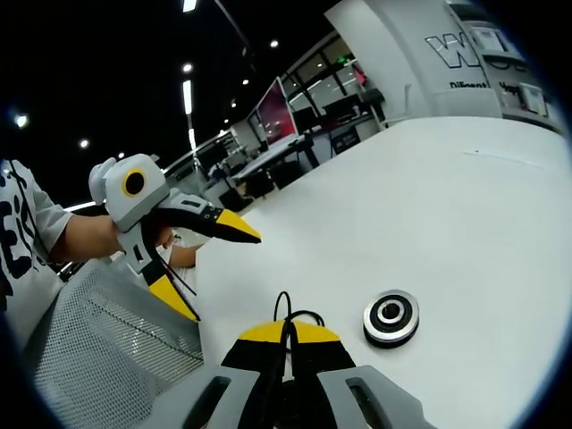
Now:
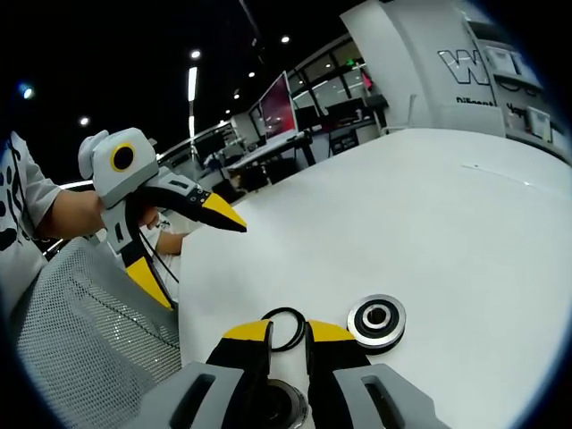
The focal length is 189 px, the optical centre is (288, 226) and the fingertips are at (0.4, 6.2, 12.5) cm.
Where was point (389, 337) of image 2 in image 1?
[403, 331]
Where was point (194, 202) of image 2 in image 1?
[208, 219]
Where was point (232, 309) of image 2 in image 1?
[251, 314]
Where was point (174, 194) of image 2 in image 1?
[188, 213]
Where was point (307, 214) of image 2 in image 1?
[315, 216]
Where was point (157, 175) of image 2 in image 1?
[169, 196]
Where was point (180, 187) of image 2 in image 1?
[192, 206]
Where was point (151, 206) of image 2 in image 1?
[166, 226]
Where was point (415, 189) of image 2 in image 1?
[418, 182]
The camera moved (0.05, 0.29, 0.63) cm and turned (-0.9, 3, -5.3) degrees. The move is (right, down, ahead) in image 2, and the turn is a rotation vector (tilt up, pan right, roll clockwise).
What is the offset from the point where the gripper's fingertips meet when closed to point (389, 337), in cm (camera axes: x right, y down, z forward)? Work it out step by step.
Match in image 1: (403, 331)
Lens distortion: too large to triangulate
Depth by eye ~ 9.1 cm
Right of the camera ~ 6.3 cm
Down from the camera ~ 7.0 cm
From the fingertips = (right, down, depth) - fingertips = (6.3, 7.0, 9.1) - (0.4, 6.2, 12.5) = (5.9, 0.8, -3.4) cm
Between the fingers? no
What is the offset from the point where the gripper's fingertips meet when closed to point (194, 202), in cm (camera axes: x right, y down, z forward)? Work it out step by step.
Match in image 1: (208, 219)
Lens distortion: small
With the camera's turn undone = (208, 219) rotated by (0.9, -3, 5.3) degrees = (197, 208)
Disparity in y = 208 - 202 = 6 px, too small to triangulate
Depth by eye ~ 16.3 cm
Right of the camera ~ -9.0 cm
Down from the camera ~ -2.3 cm
From the fingertips = (right, down, depth) - fingertips = (-9.0, -2.3, 16.3) - (0.4, 6.2, 12.5) = (-9.4, -8.5, 3.8) cm
Between the fingers? no
